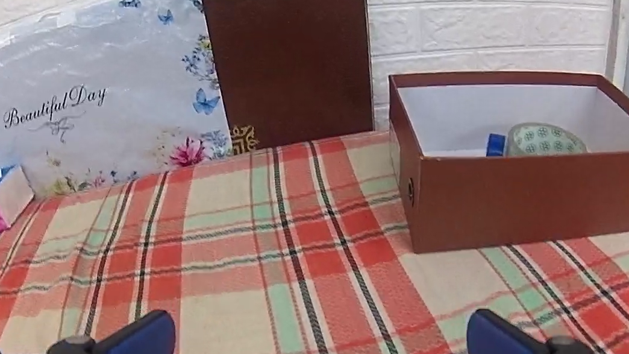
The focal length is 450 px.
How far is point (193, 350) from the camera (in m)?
0.34
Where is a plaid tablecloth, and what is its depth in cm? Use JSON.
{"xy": [271, 265], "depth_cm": 41.6}
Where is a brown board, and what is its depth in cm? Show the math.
Pixel: (289, 60)
Opposite edges: (215, 68), (369, 44)
Size in the image = √((369 − 215)² + (68 − 44)²) = 156 px
Physical size ≈ 20.7 cm
Distance = focal length × physical size / size in the image = 450 × 20.7 / 156 = 59.7 cm
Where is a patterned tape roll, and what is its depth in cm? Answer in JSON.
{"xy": [542, 141], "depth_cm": 45.2}
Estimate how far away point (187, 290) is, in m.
0.40
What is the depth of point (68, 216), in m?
0.52
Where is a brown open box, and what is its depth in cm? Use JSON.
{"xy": [536, 198], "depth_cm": 36.6}
